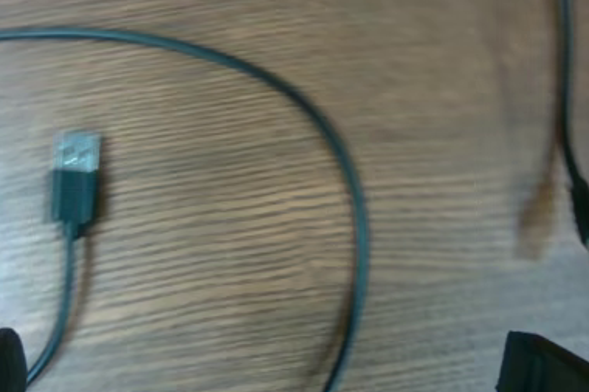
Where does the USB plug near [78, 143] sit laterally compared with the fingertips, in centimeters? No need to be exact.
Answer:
7 centimeters left
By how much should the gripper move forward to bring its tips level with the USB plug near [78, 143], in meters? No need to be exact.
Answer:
0.09 meters
